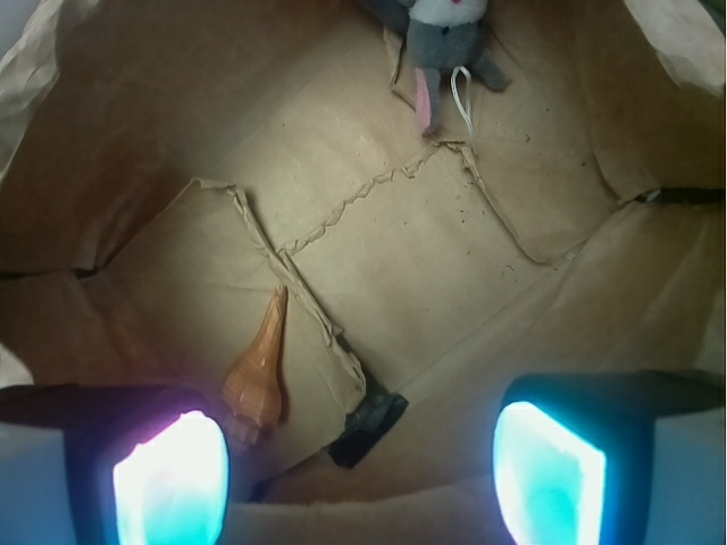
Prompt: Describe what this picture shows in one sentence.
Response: A gripper with two glowing fingers looks down into a brown paper bag holding an orange-brown spiral shell, a grey plush toy and a small black object.

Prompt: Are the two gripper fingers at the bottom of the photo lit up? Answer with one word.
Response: Yes

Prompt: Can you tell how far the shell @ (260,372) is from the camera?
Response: 19.0 cm.

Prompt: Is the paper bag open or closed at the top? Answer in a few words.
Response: Open at the top

